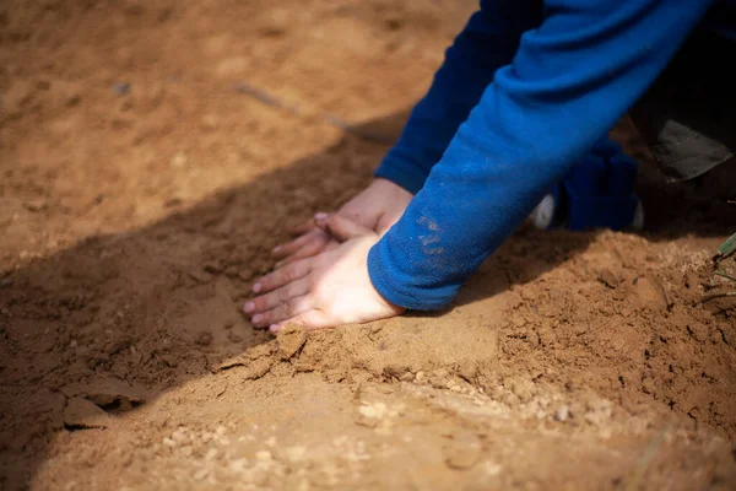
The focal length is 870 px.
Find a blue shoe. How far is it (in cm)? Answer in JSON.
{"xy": [594, 194], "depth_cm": 83.4}
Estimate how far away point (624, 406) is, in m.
0.650
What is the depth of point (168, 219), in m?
0.931
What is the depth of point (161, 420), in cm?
68.3
